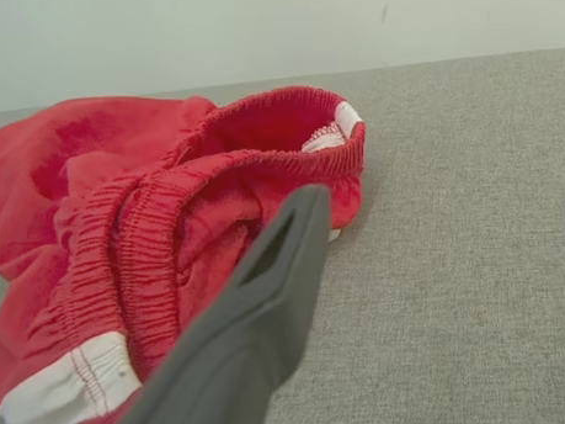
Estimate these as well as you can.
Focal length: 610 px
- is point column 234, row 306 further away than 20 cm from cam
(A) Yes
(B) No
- (B) No
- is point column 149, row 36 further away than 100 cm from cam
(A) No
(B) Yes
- (A) No
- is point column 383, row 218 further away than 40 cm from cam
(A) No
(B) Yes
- (A) No
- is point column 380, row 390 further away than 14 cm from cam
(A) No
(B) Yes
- (B) Yes
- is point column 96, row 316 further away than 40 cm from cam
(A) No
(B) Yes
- (A) No
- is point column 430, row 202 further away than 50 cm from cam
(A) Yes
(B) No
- (B) No
